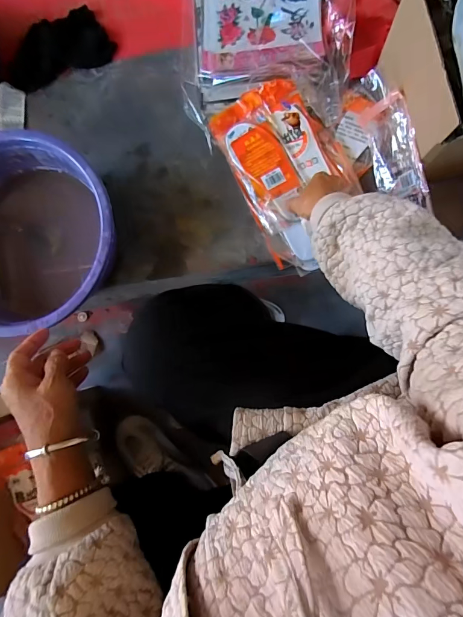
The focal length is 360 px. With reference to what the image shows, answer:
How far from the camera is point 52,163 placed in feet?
1.877

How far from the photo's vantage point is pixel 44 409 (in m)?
0.320

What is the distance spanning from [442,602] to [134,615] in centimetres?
26.0

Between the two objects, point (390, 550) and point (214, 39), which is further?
point (214, 39)

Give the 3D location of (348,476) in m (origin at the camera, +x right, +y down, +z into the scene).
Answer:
(0.060, 0.085, 0.182)

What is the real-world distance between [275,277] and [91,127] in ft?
1.405

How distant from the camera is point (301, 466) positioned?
8.58 inches

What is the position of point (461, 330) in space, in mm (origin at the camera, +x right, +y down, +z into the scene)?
(150, 14, 225)

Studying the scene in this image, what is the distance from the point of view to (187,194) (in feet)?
1.959

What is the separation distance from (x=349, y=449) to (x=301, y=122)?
20.51 inches

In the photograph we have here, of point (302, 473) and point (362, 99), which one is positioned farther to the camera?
point (362, 99)

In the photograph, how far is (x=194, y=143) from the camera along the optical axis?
603 millimetres

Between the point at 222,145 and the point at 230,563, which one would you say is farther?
the point at 222,145

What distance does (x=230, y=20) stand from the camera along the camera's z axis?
559 mm

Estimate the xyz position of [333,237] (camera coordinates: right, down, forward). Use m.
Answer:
(0.115, -0.081, 0.395)

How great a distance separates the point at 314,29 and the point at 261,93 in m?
0.132

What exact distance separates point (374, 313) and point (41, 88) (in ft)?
2.276

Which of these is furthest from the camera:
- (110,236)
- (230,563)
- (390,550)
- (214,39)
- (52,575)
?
(214,39)

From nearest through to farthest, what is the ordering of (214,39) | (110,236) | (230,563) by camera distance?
1. (230,563)
2. (110,236)
3. (214,39)

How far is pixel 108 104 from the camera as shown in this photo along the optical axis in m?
0.625

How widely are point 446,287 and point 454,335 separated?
0.159 feet

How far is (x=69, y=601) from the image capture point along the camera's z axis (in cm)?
26.2

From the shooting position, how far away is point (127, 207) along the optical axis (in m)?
0.611
